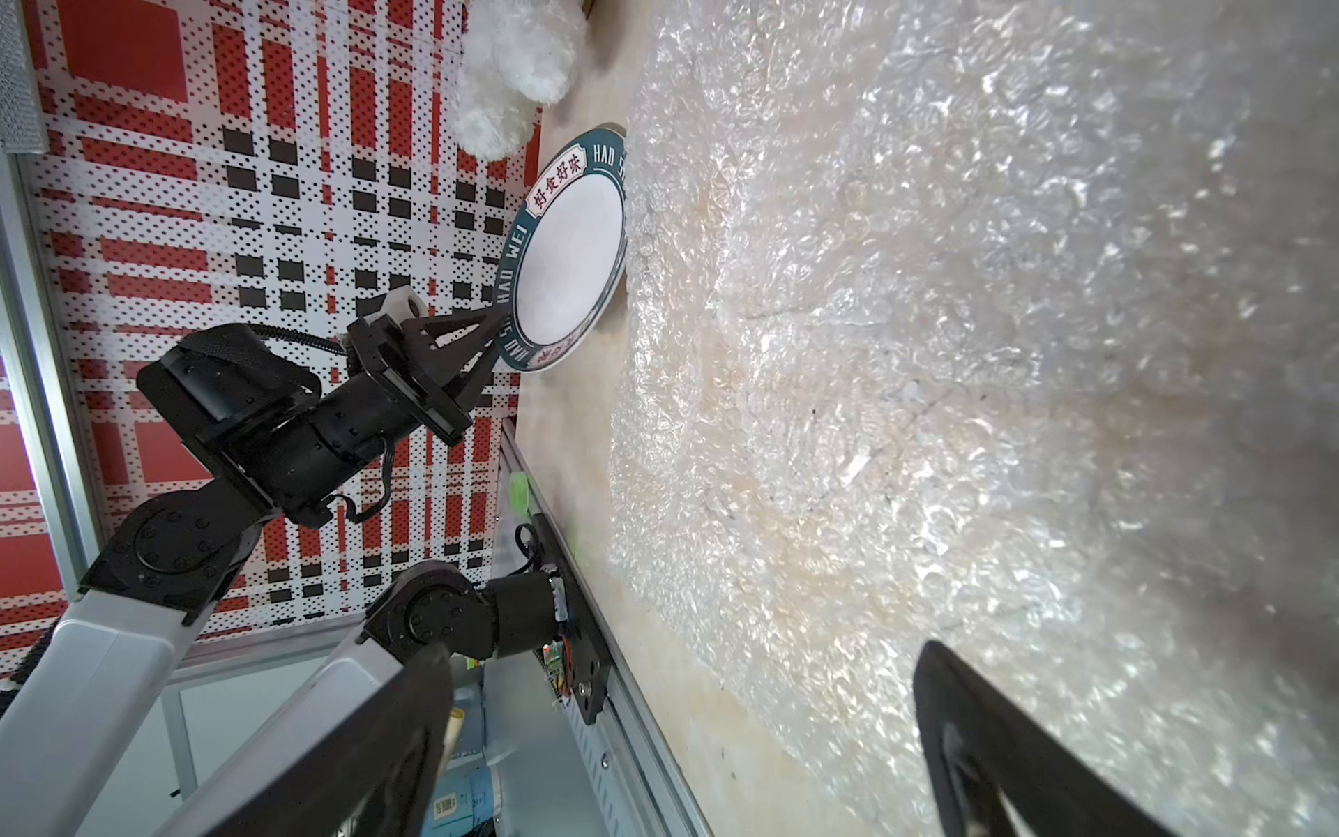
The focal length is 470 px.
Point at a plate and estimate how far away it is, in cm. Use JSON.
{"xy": [565, 248], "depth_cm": 41.1}
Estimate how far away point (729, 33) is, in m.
0.229
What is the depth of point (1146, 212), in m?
0.103
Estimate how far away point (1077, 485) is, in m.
0.115
